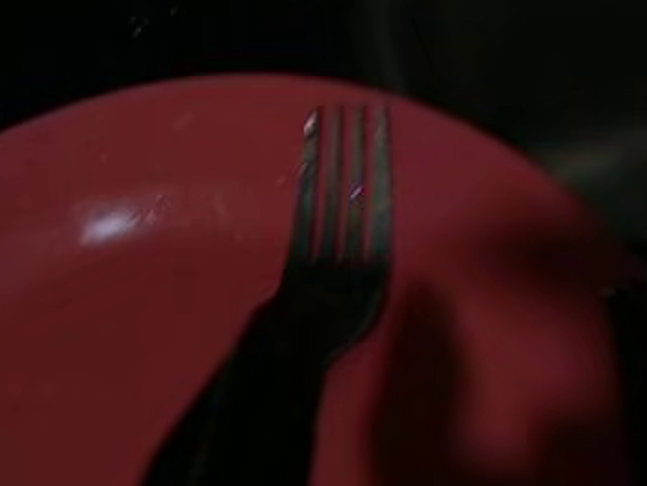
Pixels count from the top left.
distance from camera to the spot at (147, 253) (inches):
7.2
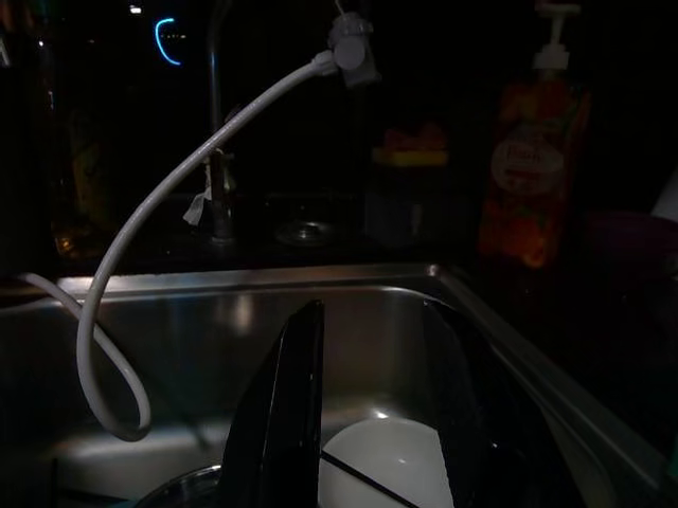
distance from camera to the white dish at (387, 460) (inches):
17.6
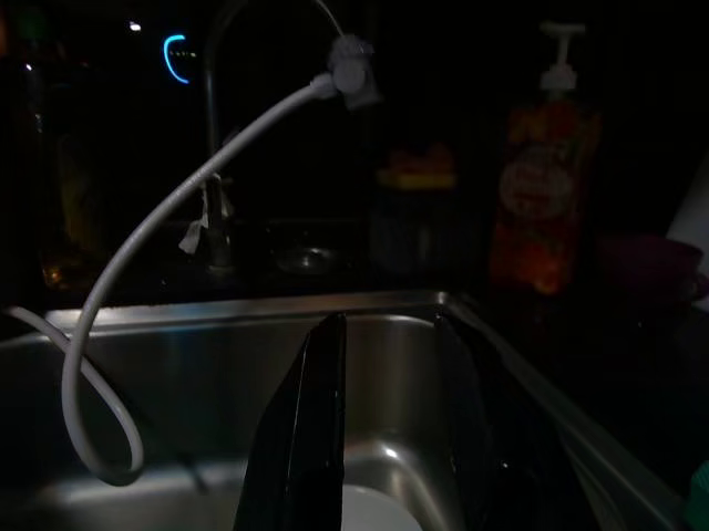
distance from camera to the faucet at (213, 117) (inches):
18.0
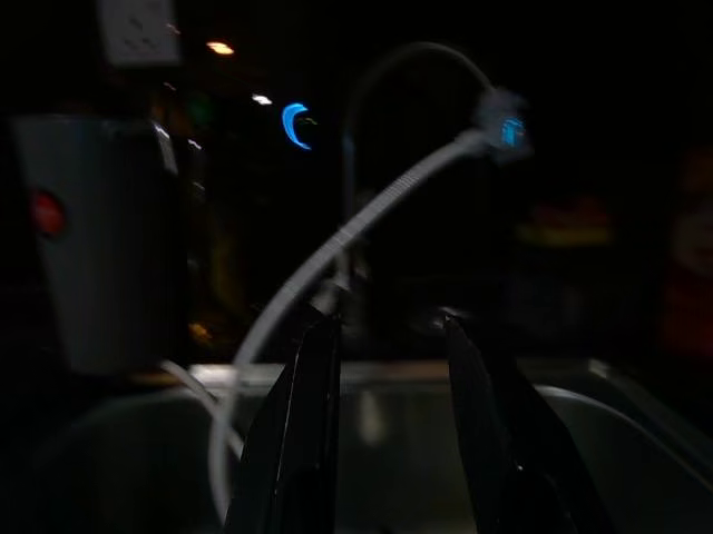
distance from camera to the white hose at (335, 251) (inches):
14.7
